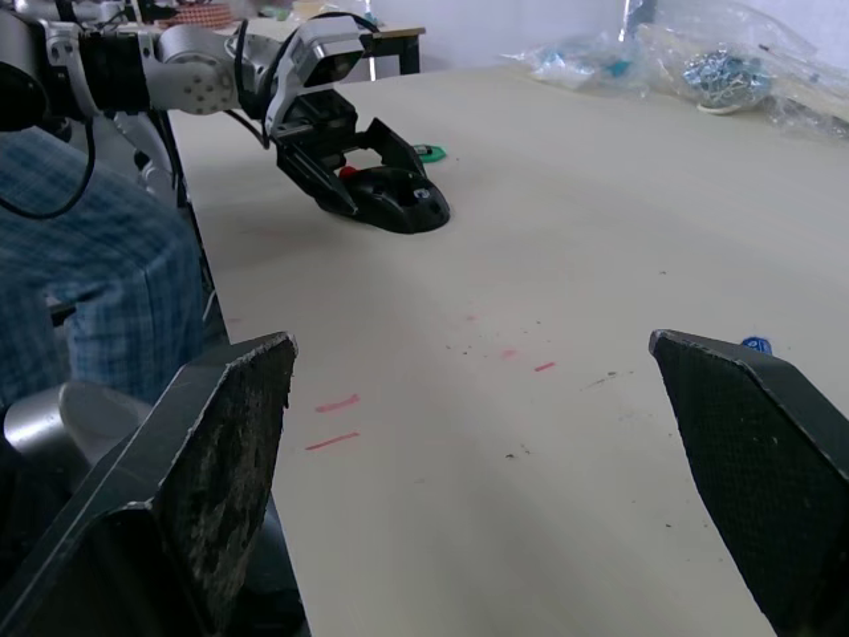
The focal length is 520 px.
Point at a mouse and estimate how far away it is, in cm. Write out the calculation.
Location: (395, 199)
Edge pixels: (353, 199), (445, 199)
Apparent span = 445 − 353 = 92 px
Physical span ≈ 6.9 cm
Distance = focal length × physical span / apparent span = 520 × 6.9 / 92 = 39.0 cm
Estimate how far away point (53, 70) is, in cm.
36.8
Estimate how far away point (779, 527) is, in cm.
6.7
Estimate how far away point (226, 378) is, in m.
0.07
